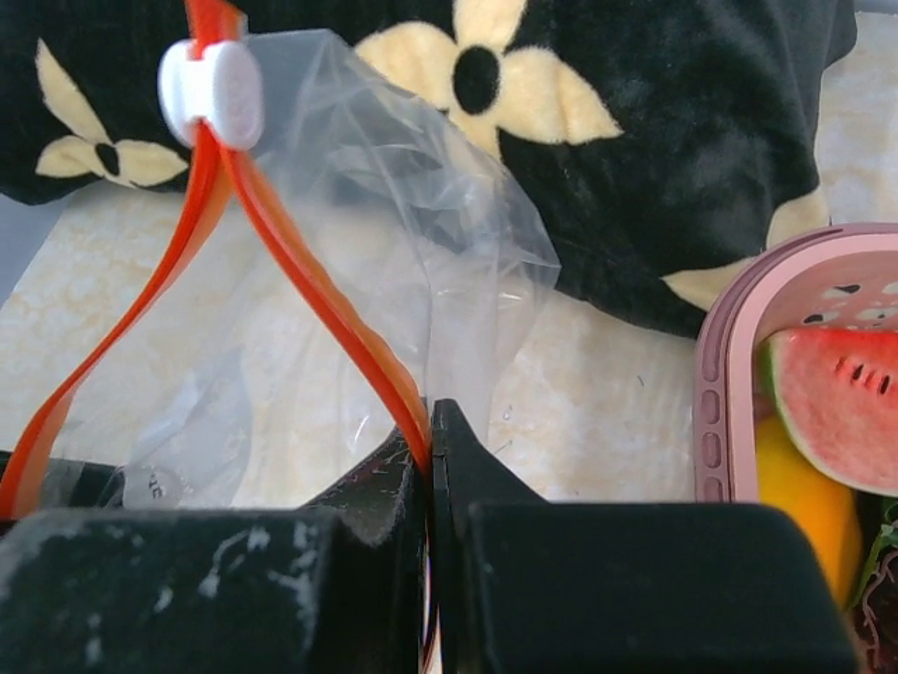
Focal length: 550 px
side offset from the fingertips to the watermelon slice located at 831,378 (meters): 0.169 to the right
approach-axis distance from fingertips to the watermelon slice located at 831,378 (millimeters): 58
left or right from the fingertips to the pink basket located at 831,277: right
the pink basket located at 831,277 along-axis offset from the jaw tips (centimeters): 6.9
